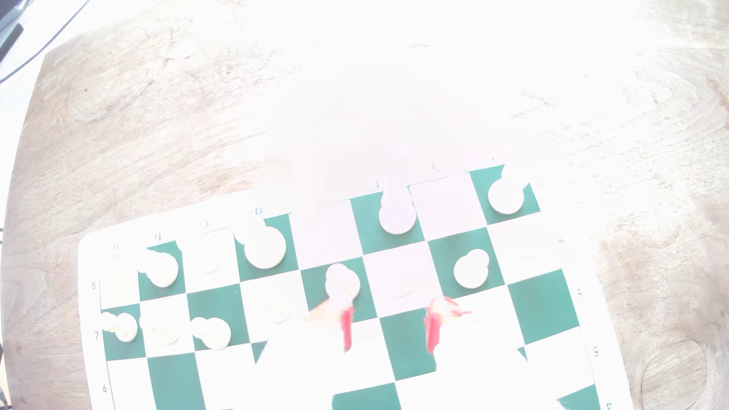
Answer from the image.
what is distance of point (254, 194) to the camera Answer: About 29 cm from the camera.
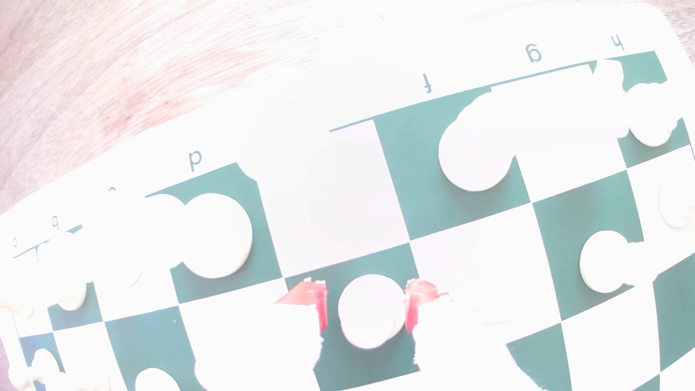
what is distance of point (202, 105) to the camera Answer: About 13 cm from the camera.
